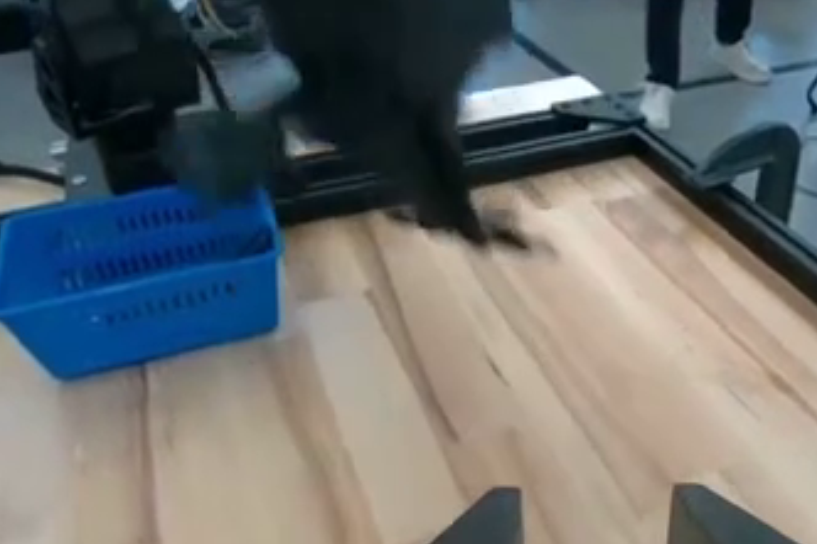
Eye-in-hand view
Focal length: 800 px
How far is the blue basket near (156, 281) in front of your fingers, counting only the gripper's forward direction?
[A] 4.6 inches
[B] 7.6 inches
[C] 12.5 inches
C
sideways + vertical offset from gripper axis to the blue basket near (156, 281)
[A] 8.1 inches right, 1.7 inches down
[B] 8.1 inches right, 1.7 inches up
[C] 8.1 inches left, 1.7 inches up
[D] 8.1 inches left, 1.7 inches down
D
